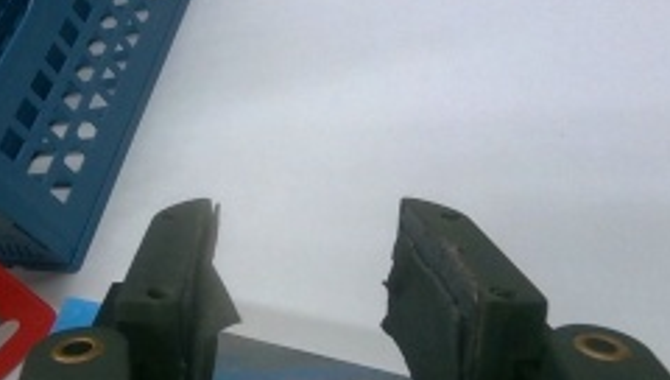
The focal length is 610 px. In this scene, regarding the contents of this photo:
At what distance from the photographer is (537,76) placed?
274 millimetres

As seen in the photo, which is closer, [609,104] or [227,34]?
[609,104]

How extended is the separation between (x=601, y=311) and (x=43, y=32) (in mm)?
260

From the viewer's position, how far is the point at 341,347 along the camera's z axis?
0.754ft

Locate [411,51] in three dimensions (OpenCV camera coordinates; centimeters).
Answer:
(3.6, -6.7, 30.4)

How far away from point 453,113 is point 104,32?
187mm

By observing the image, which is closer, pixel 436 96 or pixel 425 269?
pixel 425 269

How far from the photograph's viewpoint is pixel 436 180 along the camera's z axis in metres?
0.259

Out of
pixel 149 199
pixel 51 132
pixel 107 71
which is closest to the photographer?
pixel 51 132

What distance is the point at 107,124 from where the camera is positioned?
0.314 m

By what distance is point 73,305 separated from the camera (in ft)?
0.766

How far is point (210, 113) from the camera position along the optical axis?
324 millimetres

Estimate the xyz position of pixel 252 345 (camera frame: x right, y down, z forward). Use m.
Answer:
(-0.028, 0.052, 0.201)

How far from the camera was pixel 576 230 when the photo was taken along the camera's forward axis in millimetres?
231

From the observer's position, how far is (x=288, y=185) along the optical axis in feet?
0.920

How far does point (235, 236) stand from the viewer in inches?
10.76

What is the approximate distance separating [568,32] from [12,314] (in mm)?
267

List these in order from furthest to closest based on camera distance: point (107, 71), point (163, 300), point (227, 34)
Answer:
point (227, 34)
point (107, 71)
point (163, 300)

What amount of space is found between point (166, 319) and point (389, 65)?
249mm

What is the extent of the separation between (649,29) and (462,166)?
0.313 feet

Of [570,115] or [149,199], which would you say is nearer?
[570,115]

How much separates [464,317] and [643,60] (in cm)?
22.3

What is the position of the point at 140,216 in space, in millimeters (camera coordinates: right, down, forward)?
(-98, 13, 298)
